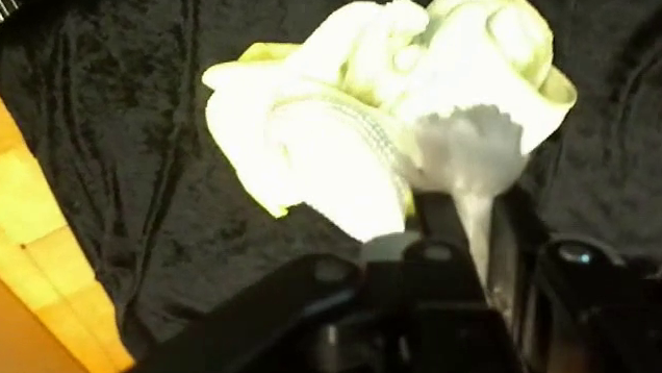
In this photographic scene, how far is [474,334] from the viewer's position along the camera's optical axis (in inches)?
3.94

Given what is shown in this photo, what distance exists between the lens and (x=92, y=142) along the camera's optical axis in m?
0.589

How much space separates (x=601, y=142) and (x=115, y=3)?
0.359 metres

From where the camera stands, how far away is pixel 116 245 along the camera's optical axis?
24.42 inches

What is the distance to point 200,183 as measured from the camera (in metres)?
0.595

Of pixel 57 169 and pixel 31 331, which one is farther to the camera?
pixel 31 331

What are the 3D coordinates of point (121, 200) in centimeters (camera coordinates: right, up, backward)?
(-16.6, -1.0, -60.8)

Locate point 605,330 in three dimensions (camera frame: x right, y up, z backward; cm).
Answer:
(3.6, -1.9, -10.2)

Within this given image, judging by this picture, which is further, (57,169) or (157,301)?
(157,301)

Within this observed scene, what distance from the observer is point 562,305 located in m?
0.117

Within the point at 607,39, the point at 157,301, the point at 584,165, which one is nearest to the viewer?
the point at 607,39

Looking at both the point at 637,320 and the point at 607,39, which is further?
the point at 607,39

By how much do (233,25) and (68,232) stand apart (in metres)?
0.236

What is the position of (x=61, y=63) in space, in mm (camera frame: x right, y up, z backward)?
(-200, 92, -559)

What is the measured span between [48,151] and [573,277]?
53.6 centimetres

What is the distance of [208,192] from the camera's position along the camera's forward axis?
1.957 ft

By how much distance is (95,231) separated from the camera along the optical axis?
620mm

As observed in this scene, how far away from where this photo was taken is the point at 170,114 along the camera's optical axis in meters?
0.570

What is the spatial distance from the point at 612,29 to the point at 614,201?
0.419ft

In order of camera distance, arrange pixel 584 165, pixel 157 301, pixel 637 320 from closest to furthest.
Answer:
pixel 637 320 < pixel 584 165 < pixel 157 301

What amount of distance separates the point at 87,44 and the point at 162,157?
4.00 inches

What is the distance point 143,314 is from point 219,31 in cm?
25.9

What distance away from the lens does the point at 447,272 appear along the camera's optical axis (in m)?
0.124
